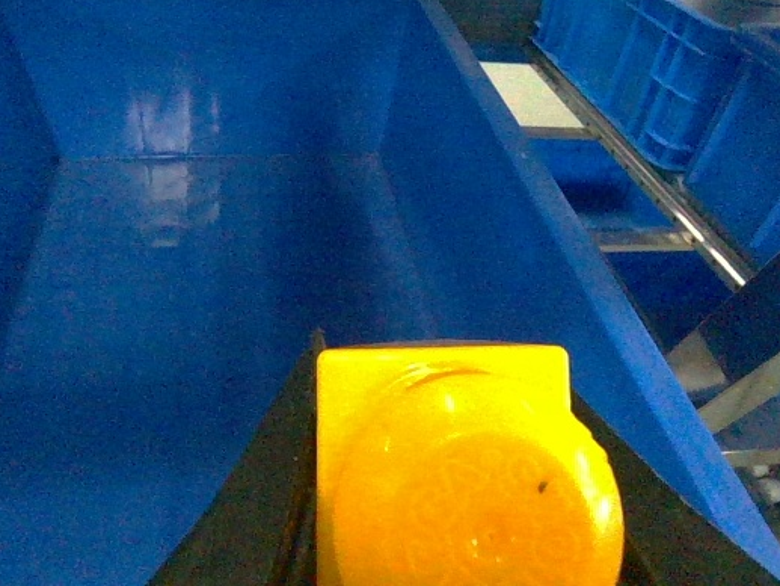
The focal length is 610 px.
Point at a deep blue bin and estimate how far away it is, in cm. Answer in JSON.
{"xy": [166, 239], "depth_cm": 50.4}
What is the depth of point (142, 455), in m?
0.366
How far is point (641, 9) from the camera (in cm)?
67.6
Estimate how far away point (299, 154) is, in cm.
60.2
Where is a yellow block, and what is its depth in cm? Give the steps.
Position in the image: (463, 482)
Edges: (317, 464), (608, 464)
Apparent size = 608 - 317 = 291 px
Physical size ≈ 3.1 cm
Depth = focal length × physical size / apparent size = 610 × 3.1 / 291 = 6.5 cm
